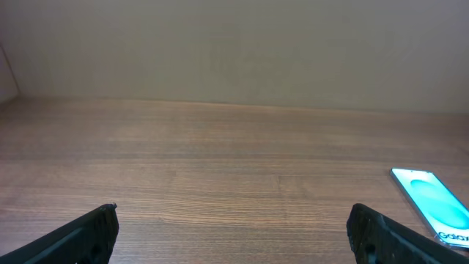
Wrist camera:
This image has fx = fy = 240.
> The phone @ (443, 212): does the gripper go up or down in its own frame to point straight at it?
down
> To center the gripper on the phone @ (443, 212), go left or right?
right
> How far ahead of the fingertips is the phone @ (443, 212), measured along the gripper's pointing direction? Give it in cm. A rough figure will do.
17 cm
